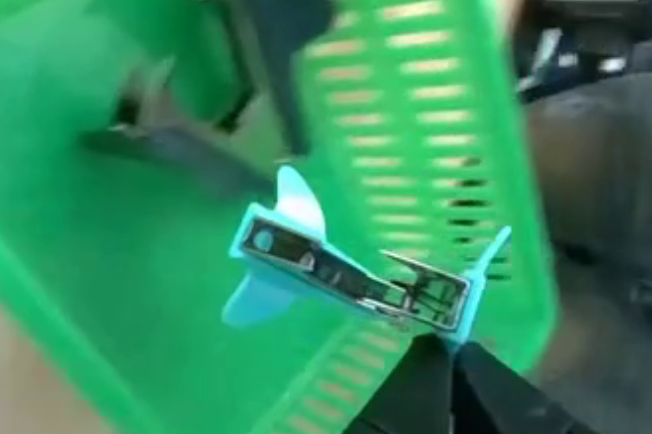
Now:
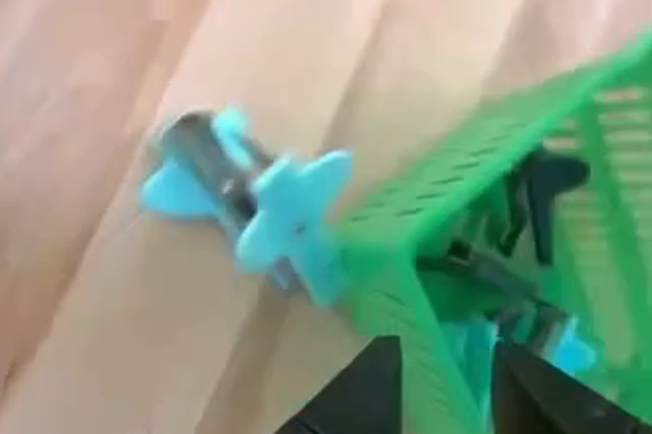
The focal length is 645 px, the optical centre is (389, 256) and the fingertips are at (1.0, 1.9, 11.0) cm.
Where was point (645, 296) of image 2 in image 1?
[431, 194]
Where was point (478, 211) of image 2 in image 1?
[158, 48]
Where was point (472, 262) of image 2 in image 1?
[149, 131]
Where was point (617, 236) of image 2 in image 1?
[391, 112]
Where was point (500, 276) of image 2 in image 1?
[206, 159]
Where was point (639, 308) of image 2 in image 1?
[426, 211]
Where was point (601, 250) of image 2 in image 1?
[376, 136]
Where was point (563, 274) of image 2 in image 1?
[326, 168]
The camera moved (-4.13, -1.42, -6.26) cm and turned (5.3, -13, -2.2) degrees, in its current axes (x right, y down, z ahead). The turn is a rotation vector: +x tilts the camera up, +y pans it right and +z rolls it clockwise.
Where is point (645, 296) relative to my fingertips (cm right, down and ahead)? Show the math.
In image 1: (431, 194)
Lens distortion: small
Corrected for the turn = (431, 194) rotated by (-5.3, 13, 2.2) degrees = (584, 257)
Disparity in x = 584 − 645 = -61 px
Pixels from centre = 584 − 389 = 195 px
Depth = (focal length × move right − pixels from centre × move ahead) / disparity = (645 × (-4.13) − 195 × (-6.26)) / (-61) = (-2663.85 − (-1220.7)) / (-61) = -1443.15 / (-61) = 23.7 cm
Right of the camera = (x − centre x) × depth / focal length = (645 − 389) × 23.7 / 645 = 9.4 cm
Down from the camera = (y − centre y) × depth / focal length = (296 − 256) × 23.7 / 645 = 1.5 cm
Offset = (right, down, depth) − fingertips = (9.4, 1.5, 23.7) − (1.0, 1.9, 11.0) = (8.4, -0.4, 12.7) cm
Would closing now pinch that exact spot? no
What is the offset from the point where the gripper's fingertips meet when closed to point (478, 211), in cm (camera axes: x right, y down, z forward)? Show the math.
In image 1: (158, 48)
Lens distortion: small
Corrected for the turn = (158, 48) rotated by (-5.3, 13, 2.2) degrees = (323, 116)
Disparity in x = 323 − 478 = -155 px
Pixels from centre = 323 − 389 = -66 px
Depth = (focal length × move right − pixels from centre × move ahead) / disparity = (645 × (-4.13) − (-66) × (-6.26)) / (-155) = (-2663.85 − 413.16) / (-155) = -3077.01 / (-155) = 19.9 cm
Right of the camera = (x − centre x) × depth / focal length = (478 − 389) × 19.9 / 645 = 2.7 cm
Down from the camera = (y − centre y) × depth / focal length = (211 − 256) × 19.9 / 645 = -1.4 cm
Offset = (right, down, depth) − fingertips = (2.7, -1.4, 19.9) − (1.0, 1.9, 11.0) = (1.7, -3.3, 8.9) cm
Would closing now pinch that exact spot? no
